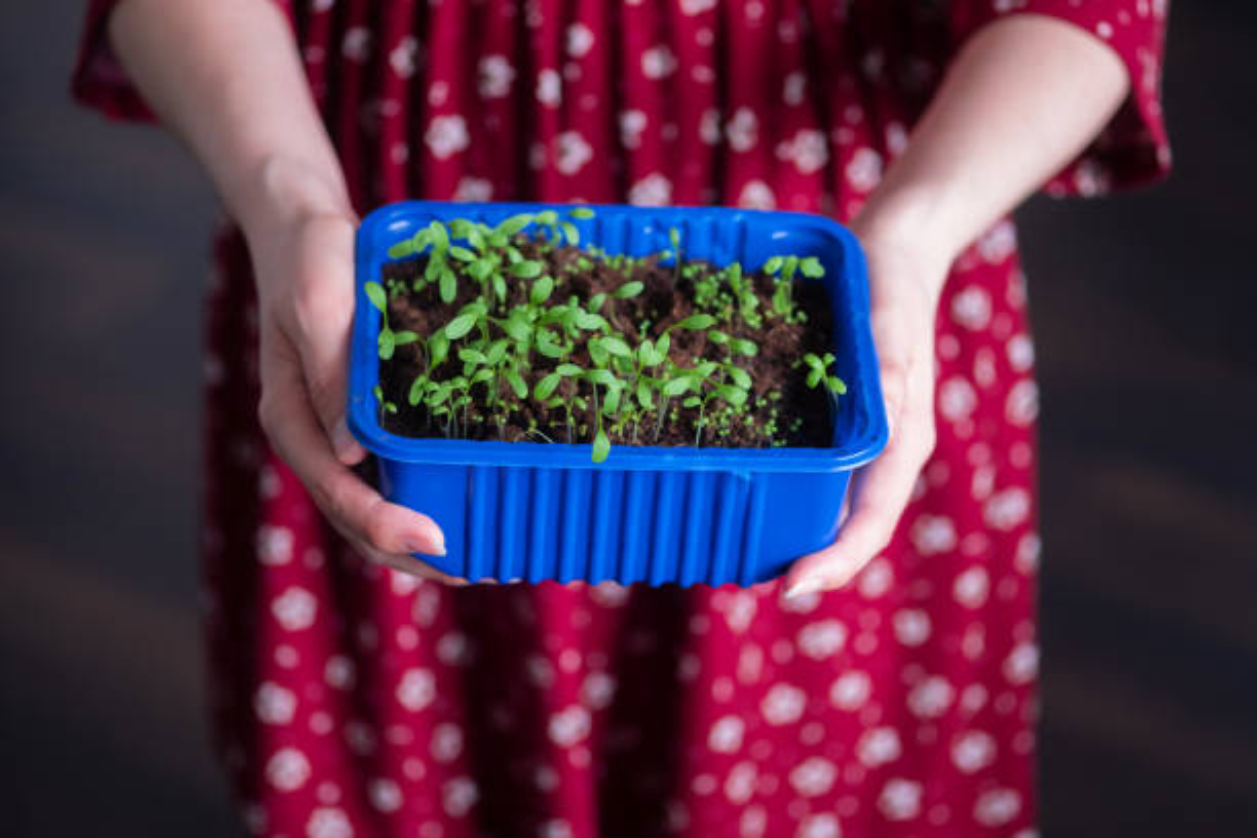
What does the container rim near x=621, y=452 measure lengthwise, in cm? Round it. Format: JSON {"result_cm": 18}
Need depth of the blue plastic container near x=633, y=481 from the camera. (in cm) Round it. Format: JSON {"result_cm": 68}
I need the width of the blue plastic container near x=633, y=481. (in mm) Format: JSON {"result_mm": 177}
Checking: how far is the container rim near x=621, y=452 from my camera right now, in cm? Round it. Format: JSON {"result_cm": 67}
